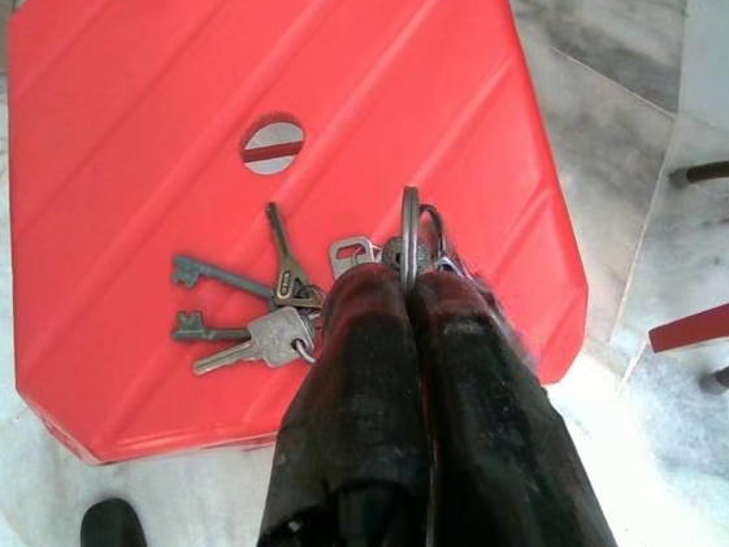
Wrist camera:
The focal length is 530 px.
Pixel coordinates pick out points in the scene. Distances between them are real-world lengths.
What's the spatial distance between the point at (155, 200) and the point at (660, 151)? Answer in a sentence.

The estimated distance from the point at (660, 151) to the point at (155, 200) is 697 mm.

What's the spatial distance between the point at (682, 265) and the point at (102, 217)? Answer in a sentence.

The estimated distance from the point at (102, 217) to the point at (682, 265) is 687 mm.

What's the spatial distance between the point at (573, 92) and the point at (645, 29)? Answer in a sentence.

The estimated distance from the point at (645, 29) to the point at (573, 92) is 155 mm.

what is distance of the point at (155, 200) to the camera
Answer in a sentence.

The depth of the point at (155, 200) is 249 mm.

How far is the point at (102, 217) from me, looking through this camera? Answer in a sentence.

From the look of it, the point at (102, 217) is 249 mm from the camera.

